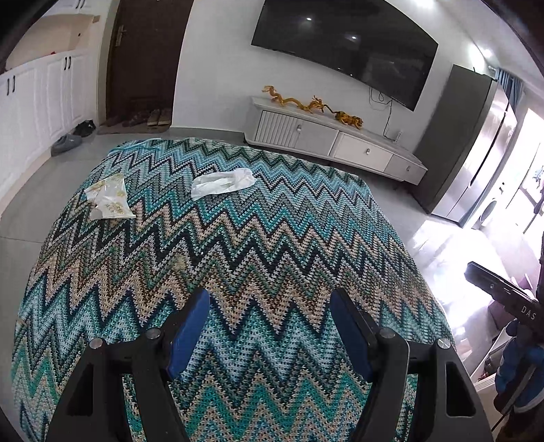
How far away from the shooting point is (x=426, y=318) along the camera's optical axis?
232 millimetres

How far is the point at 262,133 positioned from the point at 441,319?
137.1 centimetres

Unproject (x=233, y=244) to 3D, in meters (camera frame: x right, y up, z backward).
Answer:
(-0.046, -0.028, -0.252)

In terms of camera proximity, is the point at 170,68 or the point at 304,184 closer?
the point at 304,184

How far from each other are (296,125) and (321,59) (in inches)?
23.61

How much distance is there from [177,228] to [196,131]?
1.54m

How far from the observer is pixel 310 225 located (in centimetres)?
31.9

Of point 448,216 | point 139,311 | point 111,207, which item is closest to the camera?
point 139,311

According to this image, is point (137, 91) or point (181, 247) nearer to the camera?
point (181, 247)

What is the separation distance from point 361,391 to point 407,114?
2.27 m

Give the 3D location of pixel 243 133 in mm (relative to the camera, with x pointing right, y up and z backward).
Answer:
(-229, 709, -1604)

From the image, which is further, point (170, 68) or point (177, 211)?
point (170, 68)

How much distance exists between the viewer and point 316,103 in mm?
1394

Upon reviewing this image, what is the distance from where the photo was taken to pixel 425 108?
5.050 ft

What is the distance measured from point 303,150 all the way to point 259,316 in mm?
1442

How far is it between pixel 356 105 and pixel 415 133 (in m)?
0.83

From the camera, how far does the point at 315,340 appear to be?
7.34 inches

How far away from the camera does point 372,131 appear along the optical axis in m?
1.70

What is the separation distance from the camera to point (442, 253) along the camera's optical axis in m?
1.32

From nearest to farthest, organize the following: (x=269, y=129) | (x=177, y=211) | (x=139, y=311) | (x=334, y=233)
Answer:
(x=139, y=311) < (x=177, y=211) < (x=334, y=233) < (x=269, y=129)

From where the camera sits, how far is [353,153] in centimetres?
155.7

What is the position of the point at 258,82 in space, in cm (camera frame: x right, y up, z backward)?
(-9.3, 101.1, -130.4)

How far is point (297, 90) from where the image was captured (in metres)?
1.38
